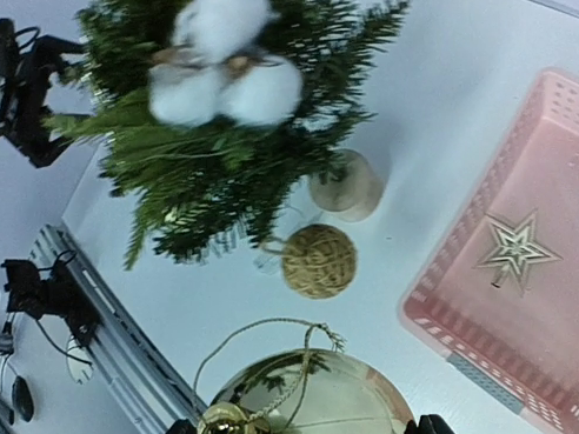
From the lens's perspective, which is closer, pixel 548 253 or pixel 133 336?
pixel 548 253

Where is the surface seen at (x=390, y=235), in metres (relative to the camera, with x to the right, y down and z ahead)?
(0.113, 0.021, 0.447)

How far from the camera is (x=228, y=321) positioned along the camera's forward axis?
0.516 meters

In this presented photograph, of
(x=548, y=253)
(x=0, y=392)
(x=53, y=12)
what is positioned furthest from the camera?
(x=0, y=392)

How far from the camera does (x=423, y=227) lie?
16.98 inches

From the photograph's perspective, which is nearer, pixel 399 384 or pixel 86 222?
pixel 399 384

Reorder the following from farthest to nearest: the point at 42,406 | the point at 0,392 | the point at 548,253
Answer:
the point at 0,392
the point at 42,406
the point at 548,253

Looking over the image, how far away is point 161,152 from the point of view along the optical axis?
0.214 m

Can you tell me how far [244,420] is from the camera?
77mm

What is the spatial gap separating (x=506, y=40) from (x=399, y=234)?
29.3 cm

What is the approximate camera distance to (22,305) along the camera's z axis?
1.820 ft

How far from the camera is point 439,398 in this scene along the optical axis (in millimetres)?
372

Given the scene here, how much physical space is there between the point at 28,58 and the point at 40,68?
18mm

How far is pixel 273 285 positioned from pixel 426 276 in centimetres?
19.9

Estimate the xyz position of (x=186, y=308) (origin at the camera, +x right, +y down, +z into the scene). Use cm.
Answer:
(-14.8, 13.0, 55.6)

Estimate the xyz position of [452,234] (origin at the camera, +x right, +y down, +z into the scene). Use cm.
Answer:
(16.5, 1.7, 38.7)

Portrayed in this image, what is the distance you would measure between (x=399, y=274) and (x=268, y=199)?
23.6 centimetres

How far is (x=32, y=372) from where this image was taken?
713 millimetres

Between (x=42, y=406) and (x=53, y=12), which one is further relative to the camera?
(x=42, y=406)

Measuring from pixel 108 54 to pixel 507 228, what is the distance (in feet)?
1.283

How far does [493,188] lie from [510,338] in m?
0.160

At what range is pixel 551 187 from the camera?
1.214 feet

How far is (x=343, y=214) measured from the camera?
1.491ft
